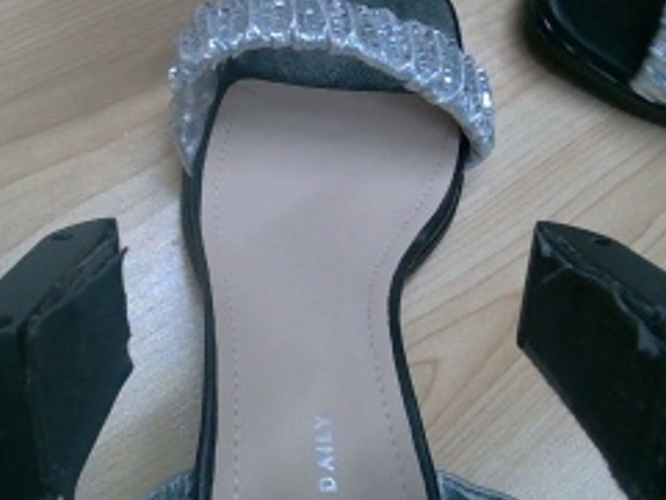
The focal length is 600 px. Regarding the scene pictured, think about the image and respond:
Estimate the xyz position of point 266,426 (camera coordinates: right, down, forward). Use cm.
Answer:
(-1.4, 3.7, 12.5)

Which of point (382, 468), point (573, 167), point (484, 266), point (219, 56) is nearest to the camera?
point (382, 468)

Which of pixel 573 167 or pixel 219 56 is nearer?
pixel 219 56

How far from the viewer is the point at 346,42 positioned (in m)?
0.156

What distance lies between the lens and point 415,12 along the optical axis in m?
0.205

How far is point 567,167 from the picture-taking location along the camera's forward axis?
0.733 ft

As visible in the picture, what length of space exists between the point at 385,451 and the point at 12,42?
16.8 centimetres

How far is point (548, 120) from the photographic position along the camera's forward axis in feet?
0.752

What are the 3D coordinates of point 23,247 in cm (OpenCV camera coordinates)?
(-8.8, -0.1, 16.2)

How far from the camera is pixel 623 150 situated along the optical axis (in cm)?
23.3

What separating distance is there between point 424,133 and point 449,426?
0.090 metres

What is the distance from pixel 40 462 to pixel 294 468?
0.060 metres

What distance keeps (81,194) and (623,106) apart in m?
0.199

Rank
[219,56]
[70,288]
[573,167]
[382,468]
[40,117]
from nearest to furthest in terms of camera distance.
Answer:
[70,288]
[382,468]
[219,56]
[40,117]
[573,167]

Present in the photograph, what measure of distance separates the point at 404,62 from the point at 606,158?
10.6cm

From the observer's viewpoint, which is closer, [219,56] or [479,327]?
[219,56]

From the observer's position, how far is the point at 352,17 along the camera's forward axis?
16.3cm

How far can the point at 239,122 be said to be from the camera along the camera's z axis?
17.7 centimetres

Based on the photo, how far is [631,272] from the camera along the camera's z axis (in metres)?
0.089

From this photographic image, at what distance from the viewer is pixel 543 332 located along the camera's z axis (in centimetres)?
10.6

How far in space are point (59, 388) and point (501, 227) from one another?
0.530 ft

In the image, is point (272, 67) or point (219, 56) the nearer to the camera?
point (219, 56)

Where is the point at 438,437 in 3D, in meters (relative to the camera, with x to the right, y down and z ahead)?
(0.030, 0.054, 0.174)
